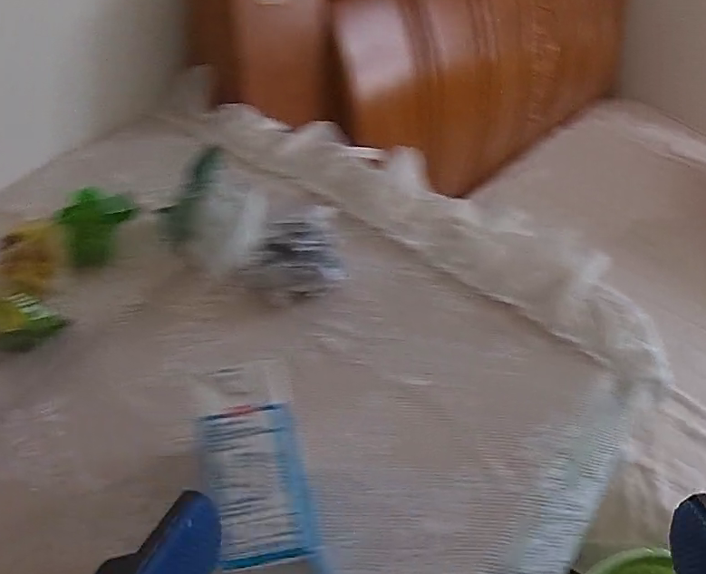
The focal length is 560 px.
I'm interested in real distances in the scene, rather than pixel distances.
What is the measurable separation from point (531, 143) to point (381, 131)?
24.34 inches

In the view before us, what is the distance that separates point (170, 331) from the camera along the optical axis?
0.369 m

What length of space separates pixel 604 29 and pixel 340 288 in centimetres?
137.3

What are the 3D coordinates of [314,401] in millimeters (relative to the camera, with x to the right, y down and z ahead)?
(-24, 68, 334)

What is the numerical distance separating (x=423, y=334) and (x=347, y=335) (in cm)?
5.2

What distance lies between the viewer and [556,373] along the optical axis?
35.8 centimetres

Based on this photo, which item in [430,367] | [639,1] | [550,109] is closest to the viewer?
[430,367]

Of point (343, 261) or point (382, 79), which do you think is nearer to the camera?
point (343, 261)

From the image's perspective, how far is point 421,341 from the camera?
373 mm

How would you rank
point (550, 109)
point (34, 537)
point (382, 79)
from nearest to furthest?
point (34, 537), point (382, 79), point (550, 109)

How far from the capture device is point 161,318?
37.7 cm

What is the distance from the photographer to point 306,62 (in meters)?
0.643

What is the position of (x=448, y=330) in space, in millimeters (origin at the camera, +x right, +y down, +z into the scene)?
(65, 30, 382)

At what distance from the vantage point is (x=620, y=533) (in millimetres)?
590

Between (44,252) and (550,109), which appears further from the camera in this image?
(550,109)

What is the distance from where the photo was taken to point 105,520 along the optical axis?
0.267m

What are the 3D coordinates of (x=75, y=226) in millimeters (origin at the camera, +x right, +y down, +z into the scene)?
(-215, -51, 394)

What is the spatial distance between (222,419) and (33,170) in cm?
46.4

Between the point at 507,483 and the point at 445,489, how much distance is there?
1.43 inches

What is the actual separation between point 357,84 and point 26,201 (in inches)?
16.46

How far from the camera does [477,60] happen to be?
886 millimetres

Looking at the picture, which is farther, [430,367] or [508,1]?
[508,1]

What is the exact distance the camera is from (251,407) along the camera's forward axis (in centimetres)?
25.2
